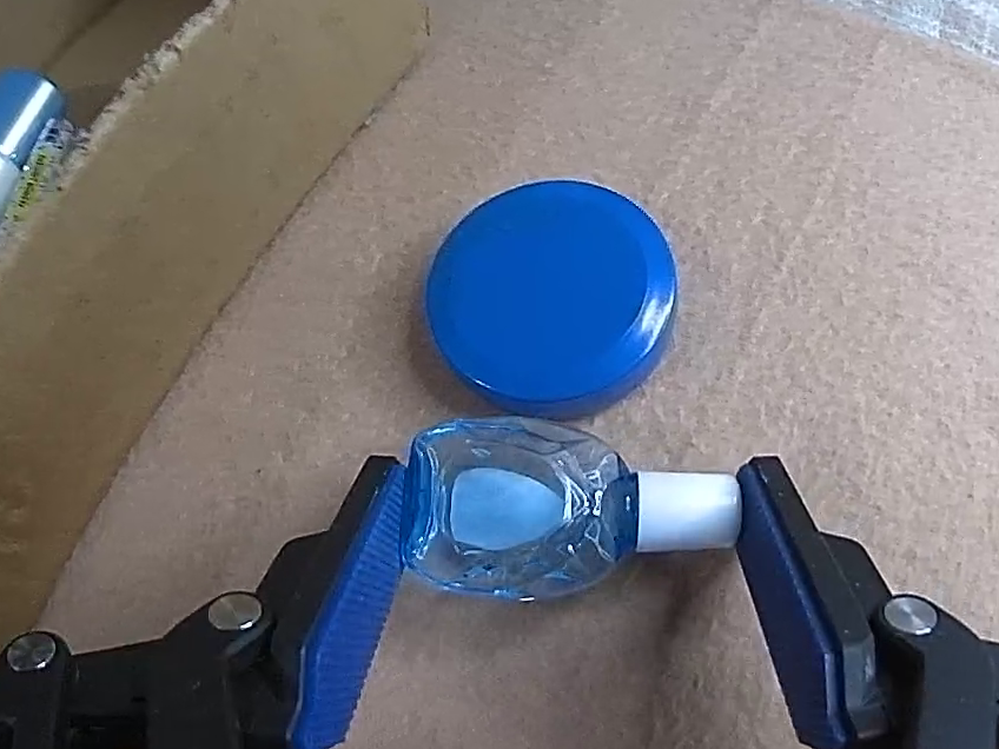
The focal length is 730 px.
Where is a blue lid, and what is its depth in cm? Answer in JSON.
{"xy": [553, 312], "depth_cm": 13.8}
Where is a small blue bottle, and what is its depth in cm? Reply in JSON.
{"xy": [521, 510], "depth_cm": 11.0}
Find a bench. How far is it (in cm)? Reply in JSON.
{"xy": [980, 233], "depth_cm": 14.9}
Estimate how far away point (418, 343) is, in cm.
15.2
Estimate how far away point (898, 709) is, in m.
0.063
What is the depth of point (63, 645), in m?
0.064
